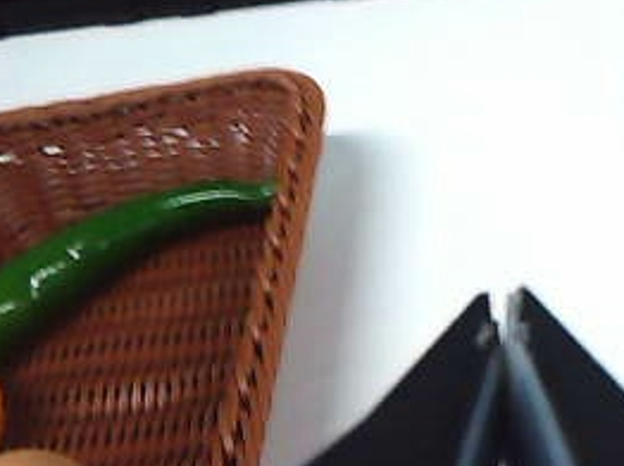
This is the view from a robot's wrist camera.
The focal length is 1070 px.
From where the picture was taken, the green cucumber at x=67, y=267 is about 46.5 centimetres away.
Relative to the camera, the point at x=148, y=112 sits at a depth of 48.8 centimetres.
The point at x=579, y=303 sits 41.9 centimetres from the camera.
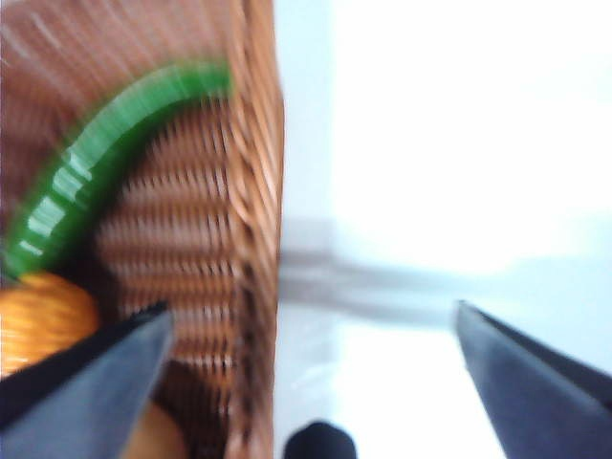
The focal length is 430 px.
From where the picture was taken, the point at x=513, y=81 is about 17.5 centimetres away.
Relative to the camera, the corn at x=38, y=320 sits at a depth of 18.7 centimetres.
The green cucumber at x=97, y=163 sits 20.7 centimetres from the camera.
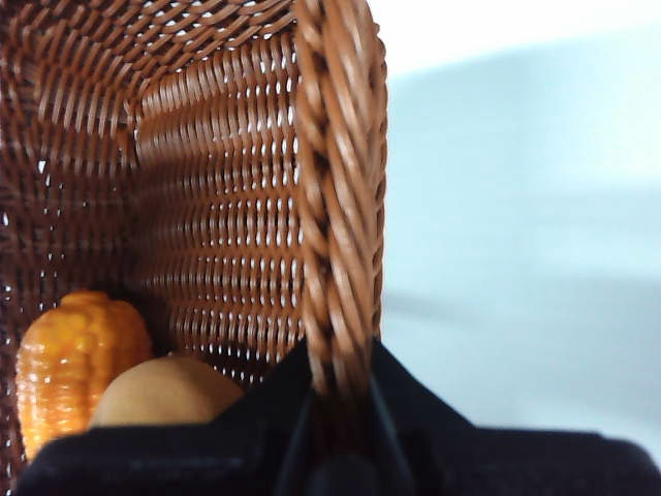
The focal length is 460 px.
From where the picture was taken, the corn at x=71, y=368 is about 17.8 centimetres away.
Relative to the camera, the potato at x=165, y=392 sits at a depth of 14.5 centimetres.
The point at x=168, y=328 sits 21.3 centimetres from the camera.
